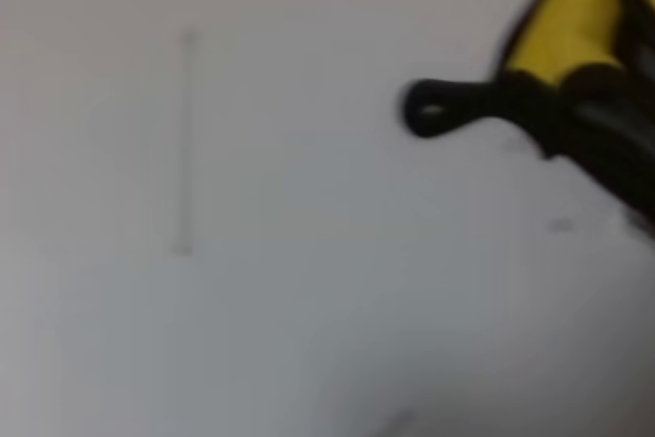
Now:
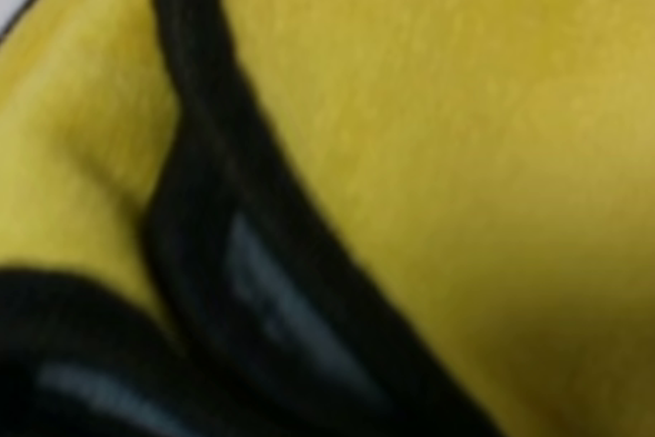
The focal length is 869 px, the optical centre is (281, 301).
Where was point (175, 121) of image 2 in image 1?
out of view
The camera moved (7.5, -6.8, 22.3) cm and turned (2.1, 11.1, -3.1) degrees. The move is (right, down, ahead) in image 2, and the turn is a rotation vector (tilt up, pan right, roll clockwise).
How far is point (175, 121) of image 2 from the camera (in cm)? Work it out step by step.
Match in image 1: out of view, so can't triangulate
Depth by eye ≈ 11.1 cm
